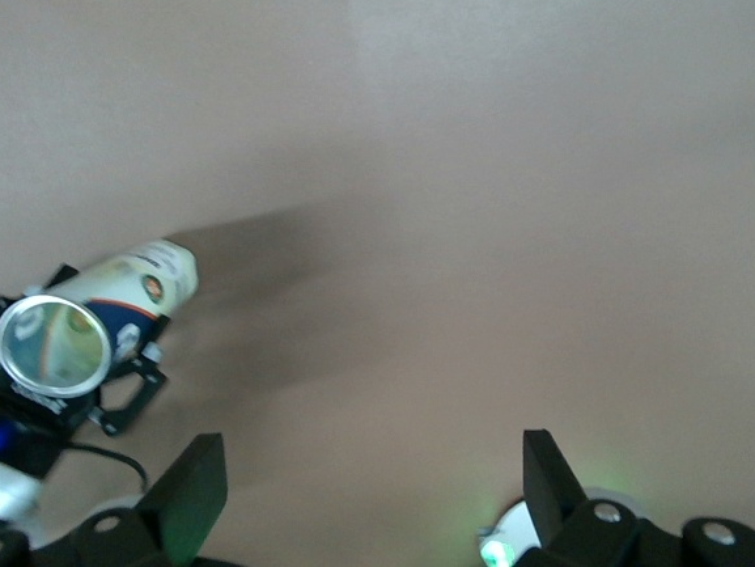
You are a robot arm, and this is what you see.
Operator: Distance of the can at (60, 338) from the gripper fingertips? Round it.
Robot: Around 0.31 meters
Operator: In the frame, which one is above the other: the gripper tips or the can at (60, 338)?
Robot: The can at (60, 338)
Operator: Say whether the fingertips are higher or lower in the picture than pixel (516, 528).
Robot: Higher
